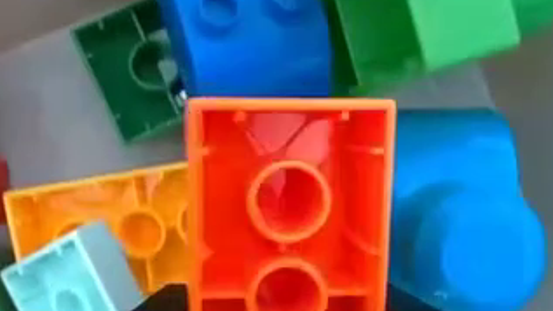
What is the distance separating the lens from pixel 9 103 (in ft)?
0.509

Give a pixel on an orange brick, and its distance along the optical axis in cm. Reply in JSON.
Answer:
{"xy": [286, 292], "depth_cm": 9.5}

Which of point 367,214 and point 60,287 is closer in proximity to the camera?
point 367,214

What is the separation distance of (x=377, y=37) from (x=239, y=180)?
49 millimetres

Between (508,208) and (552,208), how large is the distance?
4.2cm

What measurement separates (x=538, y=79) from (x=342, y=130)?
6.9cm

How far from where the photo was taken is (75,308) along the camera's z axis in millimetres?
119

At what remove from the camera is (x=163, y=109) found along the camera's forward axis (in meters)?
0.141

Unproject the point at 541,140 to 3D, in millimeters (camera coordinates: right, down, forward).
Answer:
(64, -3, 146)

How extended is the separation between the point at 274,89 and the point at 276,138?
0.035 m

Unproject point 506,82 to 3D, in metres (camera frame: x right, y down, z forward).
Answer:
(0.059, -0.018, 0.154)

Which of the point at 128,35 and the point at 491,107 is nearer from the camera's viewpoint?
the point at 128,35

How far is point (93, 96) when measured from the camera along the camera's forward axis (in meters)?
0.158

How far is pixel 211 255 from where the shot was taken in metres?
0.092

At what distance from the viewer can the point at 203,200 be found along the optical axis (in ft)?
0.299

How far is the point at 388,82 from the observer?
12.3 centimetres

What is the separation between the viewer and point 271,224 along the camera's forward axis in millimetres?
90

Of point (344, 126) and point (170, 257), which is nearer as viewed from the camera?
point (344, 126)
